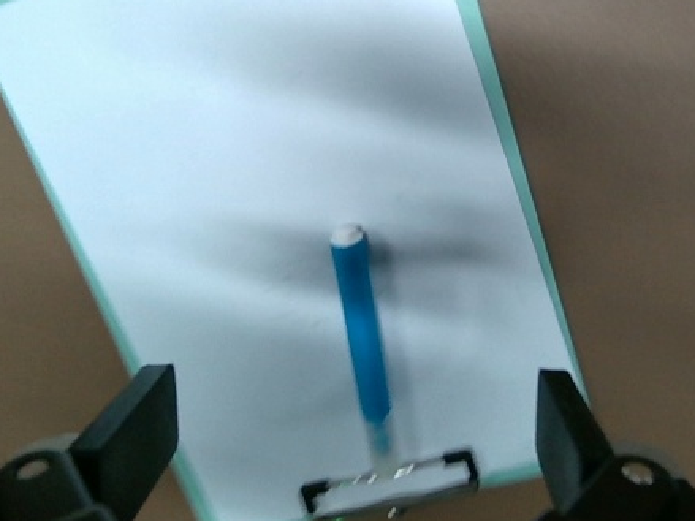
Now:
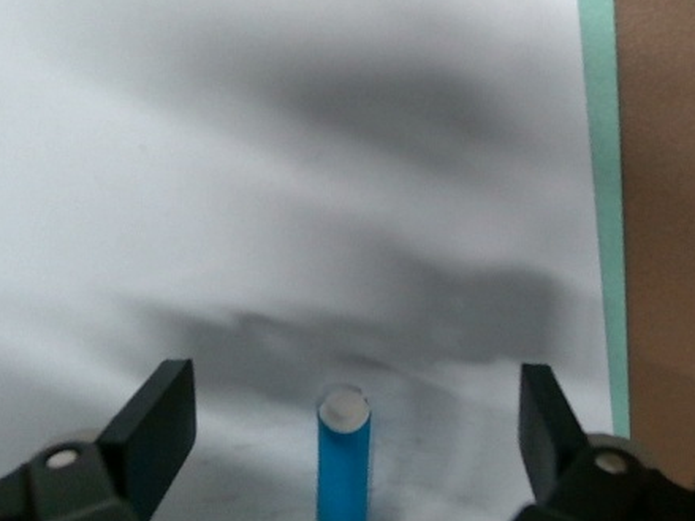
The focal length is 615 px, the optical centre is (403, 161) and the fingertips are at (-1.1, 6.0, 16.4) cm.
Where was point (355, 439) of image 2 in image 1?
[354, 249]
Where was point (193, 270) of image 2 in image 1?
[254, 190]
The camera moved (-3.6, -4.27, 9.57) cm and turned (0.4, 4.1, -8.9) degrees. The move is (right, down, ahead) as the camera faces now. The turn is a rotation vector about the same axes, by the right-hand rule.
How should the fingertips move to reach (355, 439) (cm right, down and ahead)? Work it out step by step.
Same point in image 1: (354, 249)
Lens distortion: small
With the camera's turn undone = (354, 249) rotated by (-0.4, -4.1, 8.9) degrees = (296, 242)
Disparity in y = 242 - 439 = -197 px
Pixels from centre = 242 - 161 = 81 px
Depth = (focal length · move down - pixels from centre · move ahead) / disparity = (615 · (-4.27) - 81 · 9.57) / (-197) = (-2626.05 - 775.17) / (-197) = -3401.22 / (-197) = 17.3 cm
Right of the camera = (x - centre x) · depth / focal length = (355 - 403) · 17.3 / 615 = -1.4 cm
Down from the camera = (y - centre y) · depth / focal length = (439 - 161) · 17.3 / 615 = 7.8 cm
Offset = (right, down, depth) - fingertips = (-1.4, 7.8, 17.3) - (-1.1, 6.0, 16.4) = (-0.3, 1.8, 0.9) cm
Between the fingers? no
